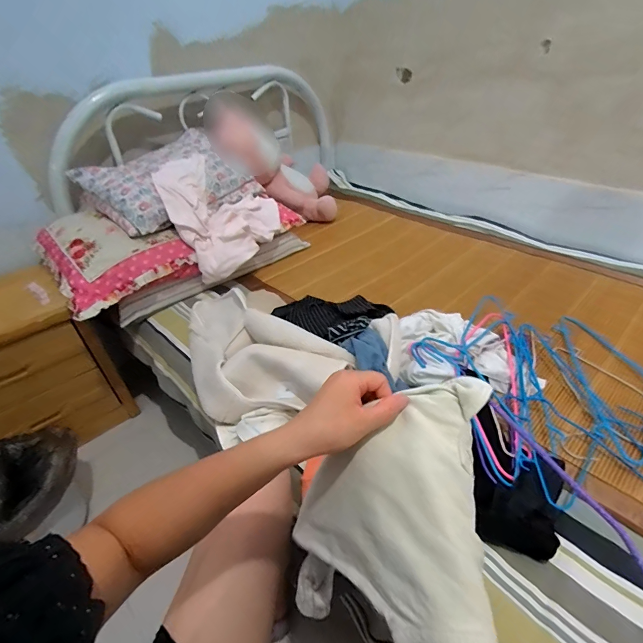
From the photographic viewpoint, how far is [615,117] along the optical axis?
1171 mm

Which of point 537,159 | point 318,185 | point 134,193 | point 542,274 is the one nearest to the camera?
point 134,193

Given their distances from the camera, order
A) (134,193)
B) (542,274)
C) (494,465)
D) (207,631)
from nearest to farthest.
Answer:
(207,631) → (494,465) → (134,193) → (542,274)

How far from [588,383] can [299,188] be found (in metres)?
1.181

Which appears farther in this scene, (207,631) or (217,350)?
(217,350)

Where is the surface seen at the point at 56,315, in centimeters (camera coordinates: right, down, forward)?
(-75.4, -1.8, 103.2)

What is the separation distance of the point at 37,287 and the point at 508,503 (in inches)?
53.49

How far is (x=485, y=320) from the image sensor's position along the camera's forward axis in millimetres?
911

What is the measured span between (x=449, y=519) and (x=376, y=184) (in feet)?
5.790

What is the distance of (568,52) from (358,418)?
56.43 inches

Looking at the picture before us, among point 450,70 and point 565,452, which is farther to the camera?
point 450,70

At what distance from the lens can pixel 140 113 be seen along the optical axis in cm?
117.6

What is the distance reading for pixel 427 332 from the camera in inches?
32.13

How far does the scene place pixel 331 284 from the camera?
118.4 centimetres

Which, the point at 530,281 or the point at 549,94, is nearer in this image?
the point at 530,281

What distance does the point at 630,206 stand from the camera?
120.4 cm

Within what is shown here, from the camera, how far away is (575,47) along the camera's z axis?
1126 mm

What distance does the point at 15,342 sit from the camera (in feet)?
3.299

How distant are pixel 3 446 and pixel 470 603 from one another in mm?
1186

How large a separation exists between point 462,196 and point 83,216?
1.447 metres

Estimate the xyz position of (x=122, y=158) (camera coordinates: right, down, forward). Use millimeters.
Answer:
(-679, -557, 1242)

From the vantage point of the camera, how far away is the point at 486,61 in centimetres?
127.3

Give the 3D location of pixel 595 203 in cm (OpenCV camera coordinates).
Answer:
(95.2, -41.1, 126.0)
